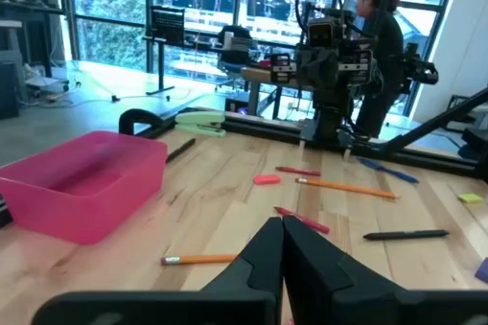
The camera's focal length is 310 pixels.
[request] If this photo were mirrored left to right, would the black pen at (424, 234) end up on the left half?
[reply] Yes
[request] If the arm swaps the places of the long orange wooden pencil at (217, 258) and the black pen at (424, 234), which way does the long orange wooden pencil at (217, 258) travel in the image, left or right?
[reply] Right
